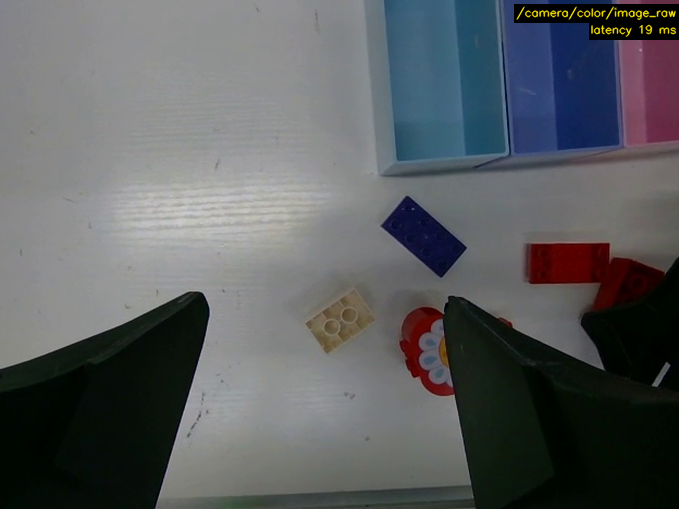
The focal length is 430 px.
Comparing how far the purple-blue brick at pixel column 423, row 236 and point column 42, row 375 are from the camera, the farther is the purple-blue brick at pixel column 423, row 236.
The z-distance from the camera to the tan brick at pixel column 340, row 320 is 12.7in.
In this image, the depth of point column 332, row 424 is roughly 13.7in.
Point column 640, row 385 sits 3.0in from the camera.
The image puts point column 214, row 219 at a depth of 13.0in.
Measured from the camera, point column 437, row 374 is 12.5in away.
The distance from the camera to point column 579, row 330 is 13.9in.
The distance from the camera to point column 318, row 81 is 12.9in.
